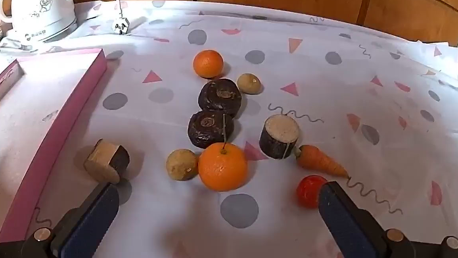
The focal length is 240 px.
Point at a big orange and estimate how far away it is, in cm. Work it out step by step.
Location: (222, 161)
Opposite edges: (198, 166), (247, 166)
Size in pixels = 247 - 198 = 49 px
Real size ≈ 3.9 cm
Depth = focal length * real size / size in pixels = 240 * 3.9 / 49 = 19.1 cm
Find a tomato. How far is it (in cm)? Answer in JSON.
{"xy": [307, 192], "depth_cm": 18.0}
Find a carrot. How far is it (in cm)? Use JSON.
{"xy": [310, 158], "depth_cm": 21.1}
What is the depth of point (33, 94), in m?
0.28
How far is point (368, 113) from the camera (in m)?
0.28
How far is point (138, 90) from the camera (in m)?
0.29
